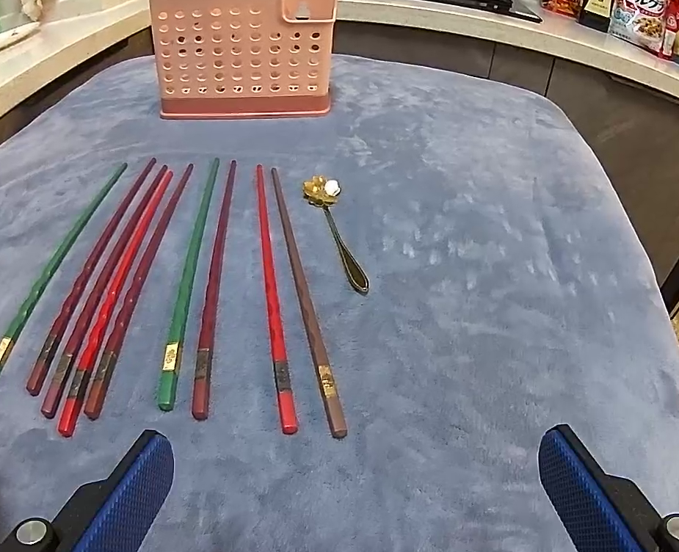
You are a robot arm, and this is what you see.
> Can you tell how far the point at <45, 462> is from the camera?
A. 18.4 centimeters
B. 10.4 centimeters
A. 18.4 centimeters
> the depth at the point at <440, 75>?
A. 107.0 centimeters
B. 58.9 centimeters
B. 58.9 centimeters
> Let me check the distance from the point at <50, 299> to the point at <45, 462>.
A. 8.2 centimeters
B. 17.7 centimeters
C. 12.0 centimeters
C. 12.0 centimeters
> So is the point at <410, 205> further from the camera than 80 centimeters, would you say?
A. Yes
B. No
B. No
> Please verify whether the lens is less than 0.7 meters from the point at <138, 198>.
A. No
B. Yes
B. Yes
